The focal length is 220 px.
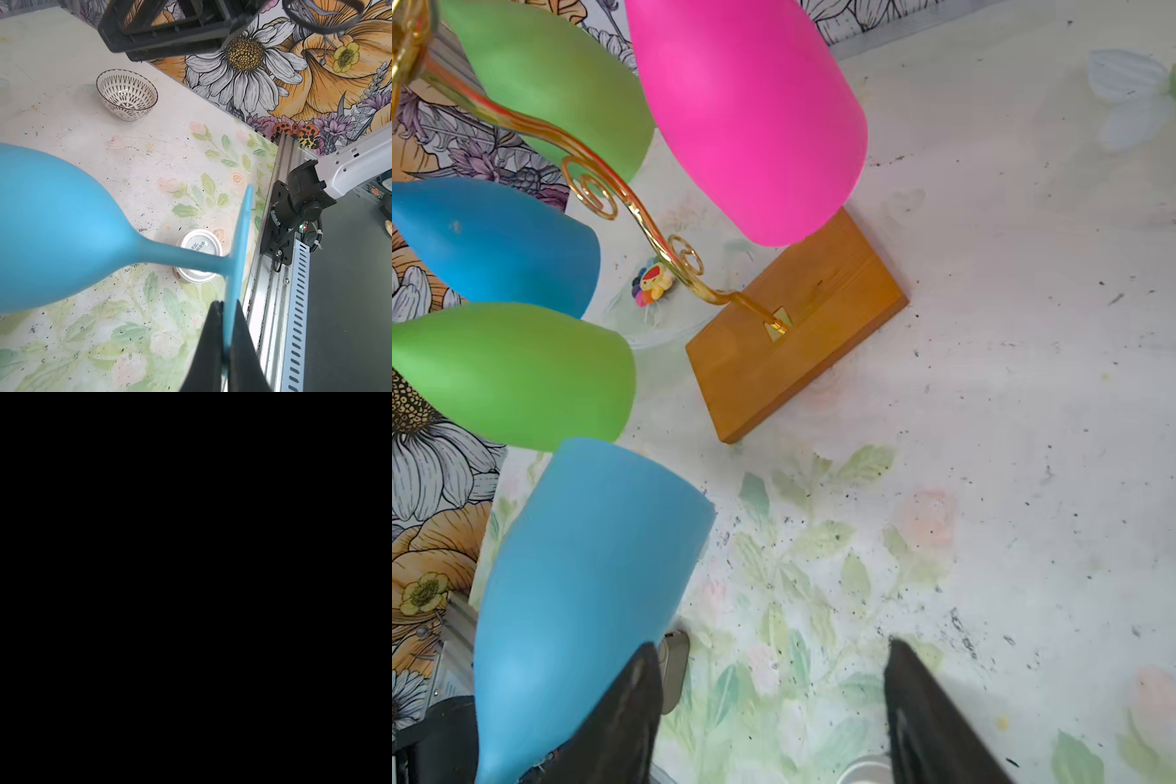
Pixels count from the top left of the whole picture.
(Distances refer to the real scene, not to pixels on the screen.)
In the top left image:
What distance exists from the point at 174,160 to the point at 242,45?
0.356 metres

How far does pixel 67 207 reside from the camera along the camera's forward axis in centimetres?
10.6

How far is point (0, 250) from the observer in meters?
0.097

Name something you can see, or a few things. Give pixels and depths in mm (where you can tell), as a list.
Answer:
- worktop (55,111): 458 mm
- blue glass (22,220)
- patterned bowl (127,94): 511 mm

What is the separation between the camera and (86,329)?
308 mm

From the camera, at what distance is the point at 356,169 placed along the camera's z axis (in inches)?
12.73

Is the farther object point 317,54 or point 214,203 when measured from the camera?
point 317,54

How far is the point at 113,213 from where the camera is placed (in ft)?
0.389

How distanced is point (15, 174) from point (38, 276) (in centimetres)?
4.1

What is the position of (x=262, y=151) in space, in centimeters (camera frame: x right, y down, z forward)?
(18.9, -11.8, 59.7)

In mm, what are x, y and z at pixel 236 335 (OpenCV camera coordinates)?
(14, 43, 73)

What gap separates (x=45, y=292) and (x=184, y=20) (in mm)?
161

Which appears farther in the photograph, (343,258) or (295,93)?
(295,93)

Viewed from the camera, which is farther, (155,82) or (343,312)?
(155,82)

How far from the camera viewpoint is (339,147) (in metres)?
0.631

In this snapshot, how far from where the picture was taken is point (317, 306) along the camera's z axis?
0.411 meters

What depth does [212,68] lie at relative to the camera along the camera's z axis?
640 mm

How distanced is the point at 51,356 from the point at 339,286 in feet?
1.657
